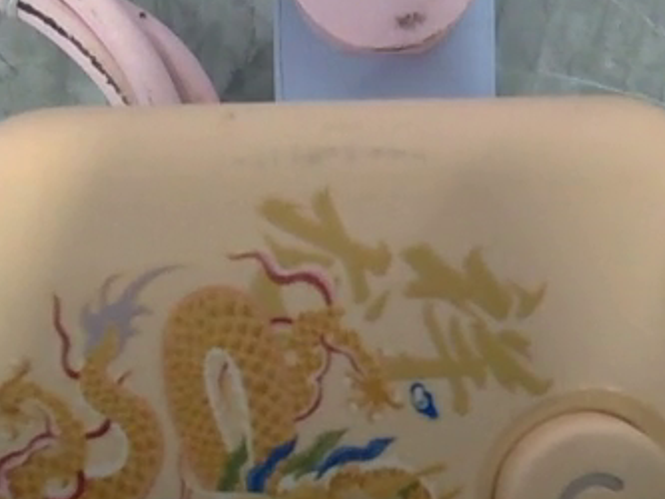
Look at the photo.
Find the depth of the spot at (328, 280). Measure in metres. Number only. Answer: 0.056
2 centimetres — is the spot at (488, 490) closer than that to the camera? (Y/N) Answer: N
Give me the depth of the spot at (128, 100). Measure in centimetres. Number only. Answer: 16.0
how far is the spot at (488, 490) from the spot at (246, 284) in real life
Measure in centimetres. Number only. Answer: 2.1
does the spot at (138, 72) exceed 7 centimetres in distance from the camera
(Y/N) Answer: Y
